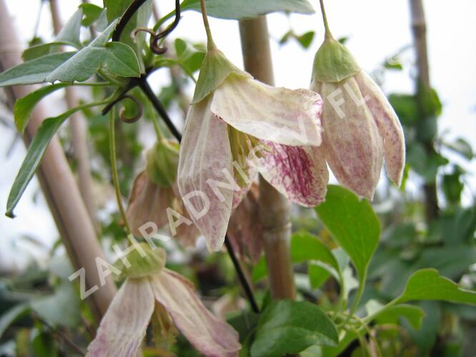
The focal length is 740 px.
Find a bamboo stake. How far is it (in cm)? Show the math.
Pixel: (267, 192)
Edges: (254, 18), (282, 297)
Size in the image = sqrt((282 - 254)**2 + (297 - 18)**2) = 280 px
Real size ~ 10.6 cm
Distance from the camera = focal length * real size / size in the image = 740 * 10.6 / 280 = 28.0 cm
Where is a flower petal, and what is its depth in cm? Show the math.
Pixel: (203, 170)
Edges: (201, 101), (211, 250)
Size in the image = sqrt((211 - 201)**2 + (250 - 101)**2) = 149 px
Real size ~ 4.2 cm
Distance from the camera = focal length * real size / size in the image = 740 * 4.2 / 149 = 20.9 cm
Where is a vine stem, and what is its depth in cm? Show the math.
Pixel: (115, 168)
Edges: (109, 113), (128, 234)
Size in the image = sqrt((128 - 109)**2 + (234 - 113)**2) = 122 px
Real size ~ 4.4 cm
Distance from the camera = focal length * real size / size in the image = 740 * 4.4 / 122 = 26.7 cm
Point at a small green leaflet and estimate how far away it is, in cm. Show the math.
Pixel: (36, 156)
Edges: (5, 214), (91, 103)
Size in the image = sqrt((91 - 5)**2 + (214 - 103)**2) = 140 px
Real size ~ 4.4 cm
Distance from the camera = focal length * real size / size in the image = 740 * 4.4 / 140 = 23.3 cm
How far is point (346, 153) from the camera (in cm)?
21.8
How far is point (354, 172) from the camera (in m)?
0.219
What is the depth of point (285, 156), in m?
0.237
